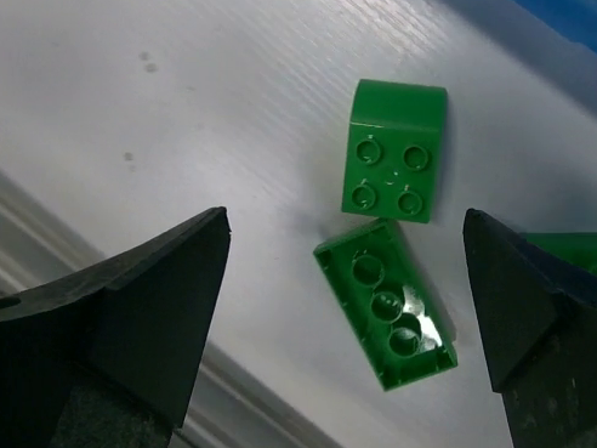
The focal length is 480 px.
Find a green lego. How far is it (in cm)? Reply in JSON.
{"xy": [369, 272], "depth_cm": 18.5}
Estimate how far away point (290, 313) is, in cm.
20.1
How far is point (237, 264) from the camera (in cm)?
20.0
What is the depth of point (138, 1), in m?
0.19
